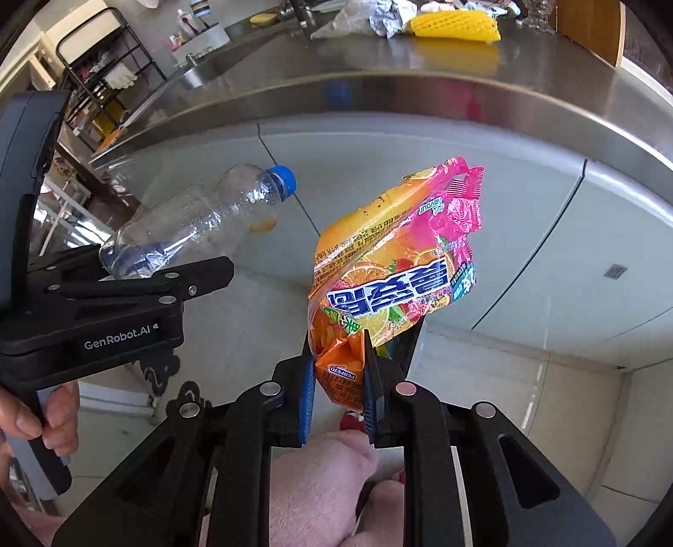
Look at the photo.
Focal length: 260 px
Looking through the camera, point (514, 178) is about 8in away.
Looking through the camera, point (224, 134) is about 12in away.
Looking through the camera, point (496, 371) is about 27in away.
